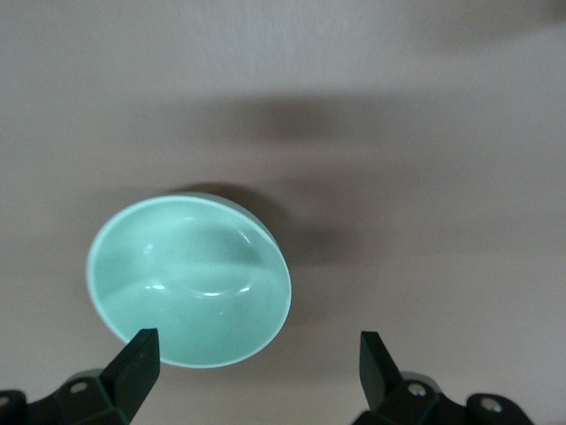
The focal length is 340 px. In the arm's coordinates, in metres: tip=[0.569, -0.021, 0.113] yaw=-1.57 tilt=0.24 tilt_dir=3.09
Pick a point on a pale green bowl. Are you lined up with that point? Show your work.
Pale green bowl: pixel (186, 265)
Where the gripper would land: (270, 249)
Gap right in the image ≈ -0.068 m
Gap up in the image ≈ -0.019 m
Image right, in the arm's axes = (cos(yaw), sin(yaw)) = (cos(-1.57), sin(-1.57)) = (0.001, -1.000)
Image up, in the arm's axes = (-sin(yaw), cos(yaw)) = (1.000, 0.001)
Move = gap right * image right + gap up * image up = -0.068 * (0.001, -1.000) + (-0.019) * (1.000, 0.001) = (-0.019, 0.068) m
Target = tip + move = (0.569, -0.021) + (-0.019, 0.068) = (0.550, 0.047) m
Length of the move = sqrt((-0.019)^2 + 0.068^2) = 0.071 m
Lined up (within 0.02 m)? 0.071 >= 0.02, so no
